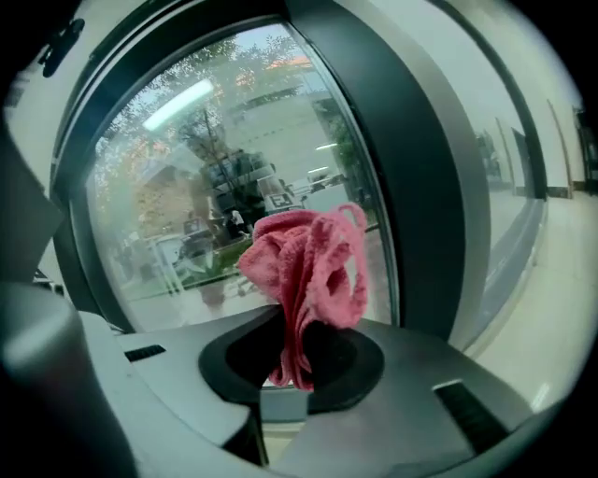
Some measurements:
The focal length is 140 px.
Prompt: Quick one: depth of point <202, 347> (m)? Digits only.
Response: 0.043

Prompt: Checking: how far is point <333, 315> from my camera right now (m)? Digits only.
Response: 0.071

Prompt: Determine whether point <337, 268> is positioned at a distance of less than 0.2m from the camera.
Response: Yes.

